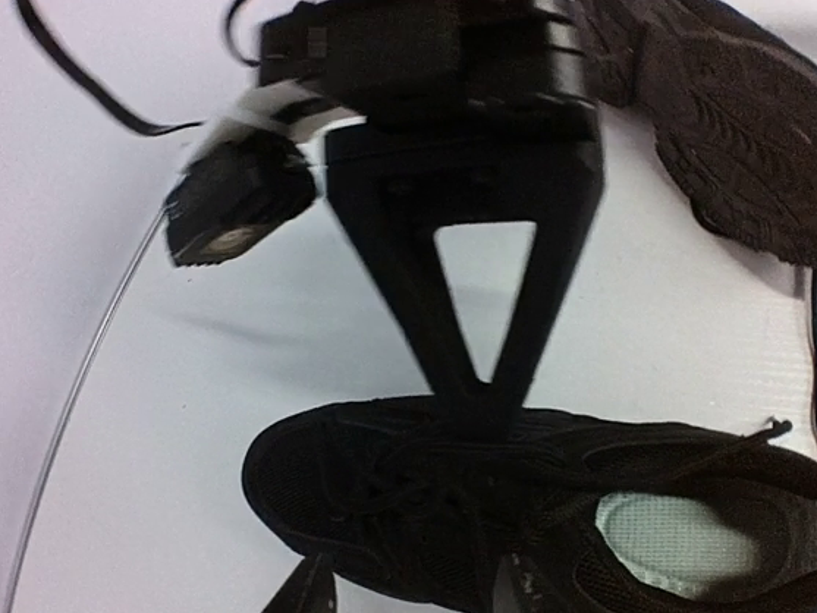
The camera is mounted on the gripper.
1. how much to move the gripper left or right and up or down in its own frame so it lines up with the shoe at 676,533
right: 3.8 in and down: 2.1 in
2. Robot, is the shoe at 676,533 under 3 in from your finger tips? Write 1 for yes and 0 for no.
0
